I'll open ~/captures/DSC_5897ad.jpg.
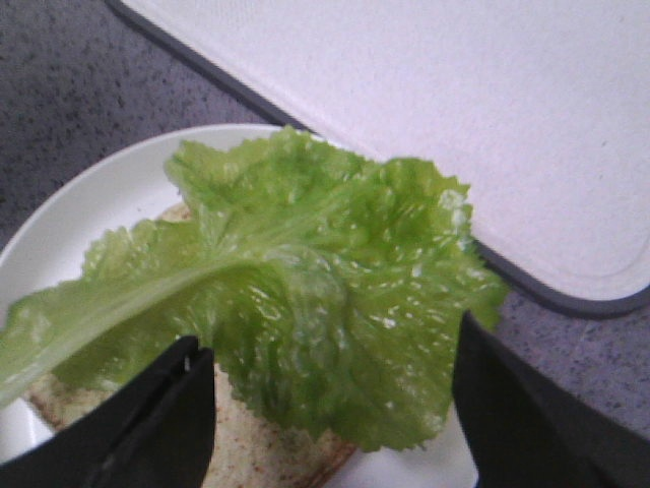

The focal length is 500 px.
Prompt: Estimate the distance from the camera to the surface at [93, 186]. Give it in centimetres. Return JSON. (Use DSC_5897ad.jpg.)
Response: {"result_cm": 20.6}

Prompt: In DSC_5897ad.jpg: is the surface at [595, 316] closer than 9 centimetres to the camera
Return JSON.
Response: {"result": false}

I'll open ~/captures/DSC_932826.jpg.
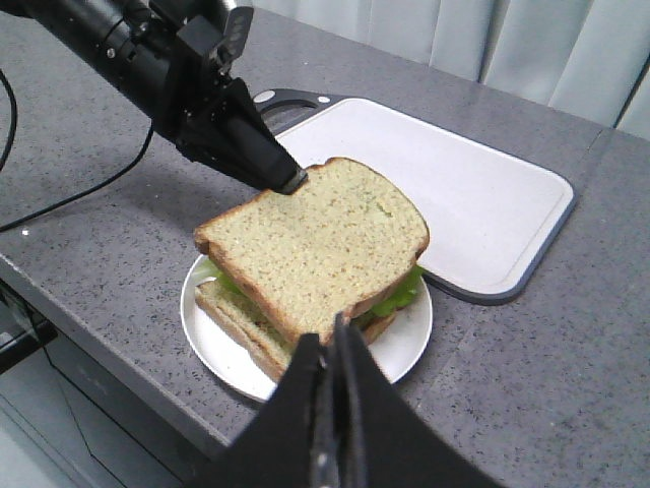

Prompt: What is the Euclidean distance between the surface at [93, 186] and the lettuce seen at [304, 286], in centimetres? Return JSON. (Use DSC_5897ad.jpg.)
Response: {"result_cm": 10.5}

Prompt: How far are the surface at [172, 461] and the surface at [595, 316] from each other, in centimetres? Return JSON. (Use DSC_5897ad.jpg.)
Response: {"result_cm": 18.3}

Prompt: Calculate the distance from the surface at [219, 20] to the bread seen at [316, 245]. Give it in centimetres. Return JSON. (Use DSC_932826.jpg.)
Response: {"result_cm": 15.3}

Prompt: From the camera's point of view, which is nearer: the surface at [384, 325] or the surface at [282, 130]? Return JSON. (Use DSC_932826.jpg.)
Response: {"result": "surface at [384, 325]"}

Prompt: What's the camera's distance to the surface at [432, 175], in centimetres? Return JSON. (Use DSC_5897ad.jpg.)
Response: {"result_cm": 17.7}

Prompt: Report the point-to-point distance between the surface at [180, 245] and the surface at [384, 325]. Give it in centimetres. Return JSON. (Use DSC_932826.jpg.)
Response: {"result_cm": 18.7}

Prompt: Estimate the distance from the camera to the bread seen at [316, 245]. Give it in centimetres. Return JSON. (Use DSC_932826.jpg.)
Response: {"result_cm": 34.2}

